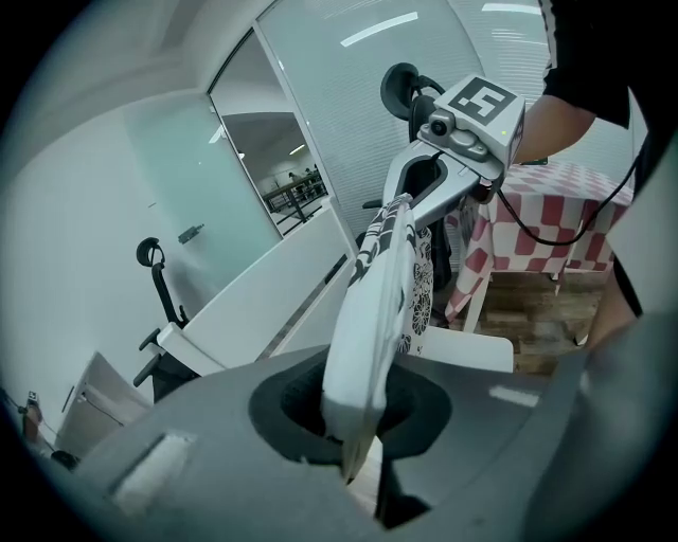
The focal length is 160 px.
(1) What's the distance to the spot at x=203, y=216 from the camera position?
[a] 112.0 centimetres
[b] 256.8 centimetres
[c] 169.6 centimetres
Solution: [a]
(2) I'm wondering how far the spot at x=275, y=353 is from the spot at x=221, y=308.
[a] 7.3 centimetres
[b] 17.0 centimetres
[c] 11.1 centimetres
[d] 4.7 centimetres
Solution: [c]
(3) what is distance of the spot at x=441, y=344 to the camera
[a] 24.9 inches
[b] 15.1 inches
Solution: [b]
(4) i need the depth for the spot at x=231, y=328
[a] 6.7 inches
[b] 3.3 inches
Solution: [a]
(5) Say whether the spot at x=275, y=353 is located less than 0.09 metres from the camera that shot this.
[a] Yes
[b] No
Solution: [b]
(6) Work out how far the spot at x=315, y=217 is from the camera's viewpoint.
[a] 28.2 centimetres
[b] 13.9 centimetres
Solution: [a]
